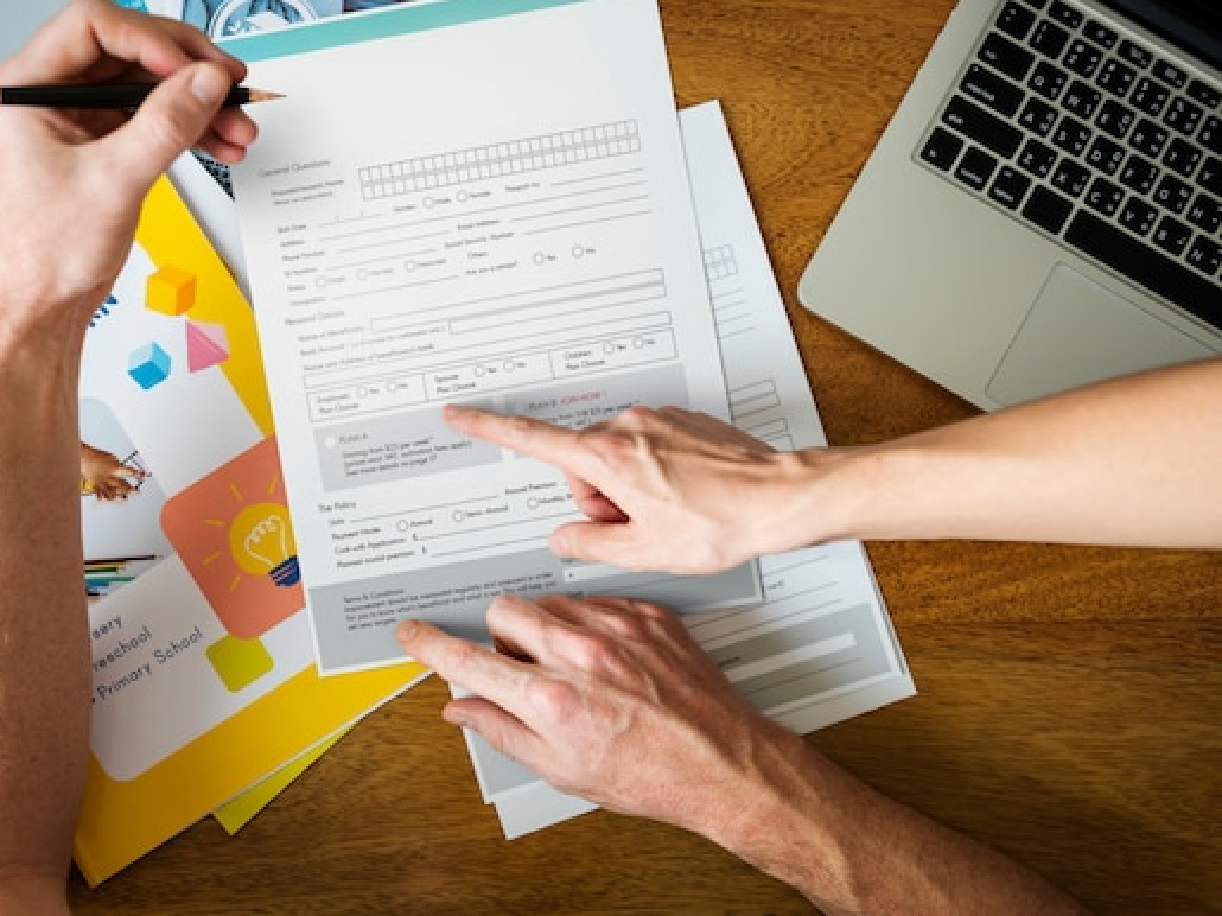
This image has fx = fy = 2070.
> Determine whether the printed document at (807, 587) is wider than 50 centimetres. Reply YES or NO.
NO
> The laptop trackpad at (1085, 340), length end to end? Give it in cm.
around 9.5 centimetres
